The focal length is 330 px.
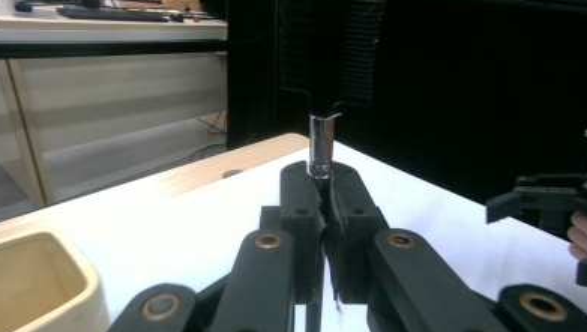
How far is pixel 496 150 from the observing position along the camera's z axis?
1.043 meters

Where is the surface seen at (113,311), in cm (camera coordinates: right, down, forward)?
(-16.2, 13.1, 28.7)

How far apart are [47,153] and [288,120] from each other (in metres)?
1.095

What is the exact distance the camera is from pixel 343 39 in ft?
0.270

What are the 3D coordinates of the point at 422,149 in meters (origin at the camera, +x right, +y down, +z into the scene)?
(0.472, -0.060, 1.200)

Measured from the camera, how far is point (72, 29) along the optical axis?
1.155 meters

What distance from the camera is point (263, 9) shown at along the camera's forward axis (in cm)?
136.9

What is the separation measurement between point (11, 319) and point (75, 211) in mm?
231

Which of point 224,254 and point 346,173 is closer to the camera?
point 346,173

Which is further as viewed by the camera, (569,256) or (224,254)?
(569,256)

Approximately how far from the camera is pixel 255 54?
4.686 feet

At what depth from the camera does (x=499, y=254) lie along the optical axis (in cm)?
44.4

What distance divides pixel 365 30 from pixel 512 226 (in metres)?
0.552

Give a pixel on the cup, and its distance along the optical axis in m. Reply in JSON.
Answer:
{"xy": [26, 287], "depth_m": 0.220}

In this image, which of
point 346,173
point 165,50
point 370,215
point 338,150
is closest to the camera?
point 370,215

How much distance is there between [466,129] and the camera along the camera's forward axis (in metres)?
1.086

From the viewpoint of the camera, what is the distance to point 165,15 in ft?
5.387

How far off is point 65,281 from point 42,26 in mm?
1236
